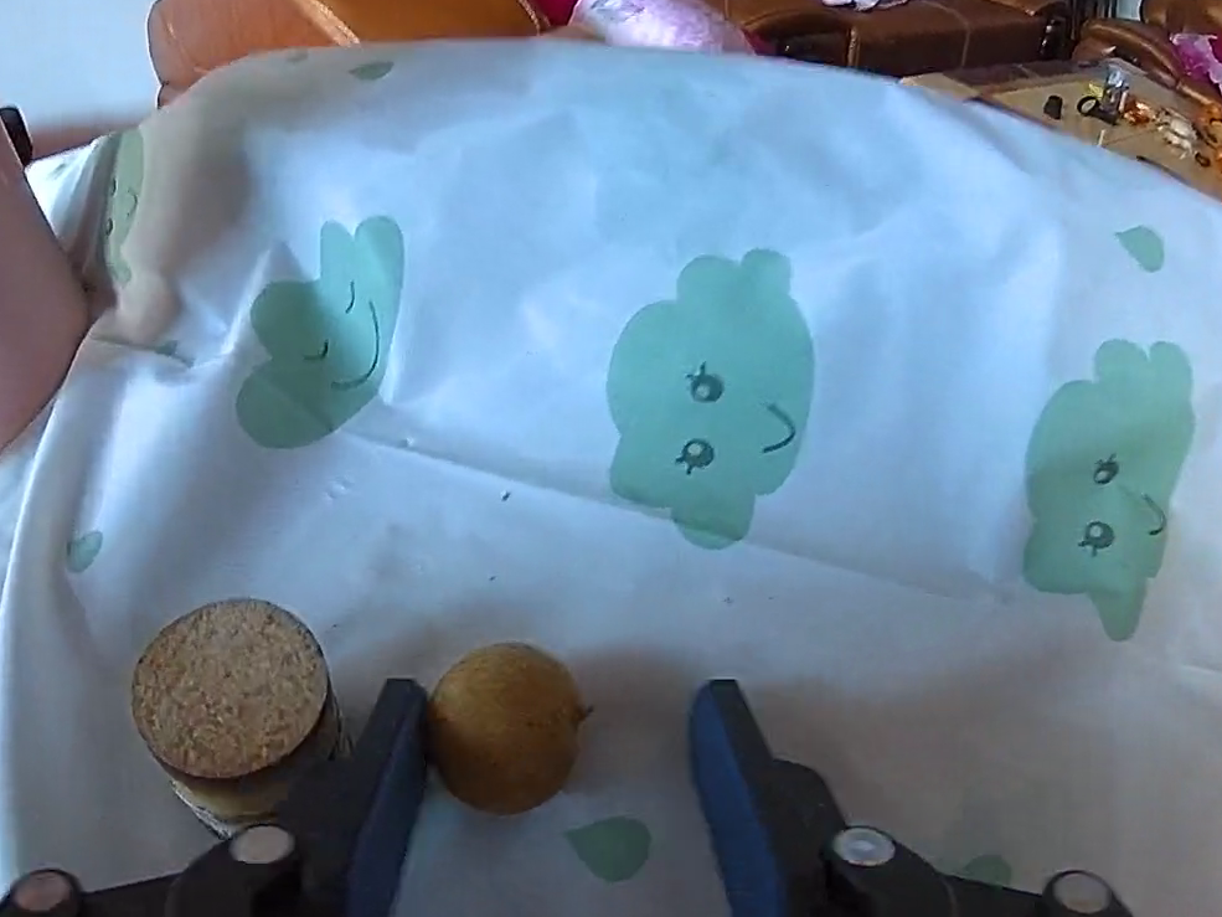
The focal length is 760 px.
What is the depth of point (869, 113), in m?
0.152
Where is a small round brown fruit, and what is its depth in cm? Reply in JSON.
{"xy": [508, 710], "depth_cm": 11.0}
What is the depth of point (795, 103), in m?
0.157
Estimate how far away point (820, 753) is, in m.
0.118
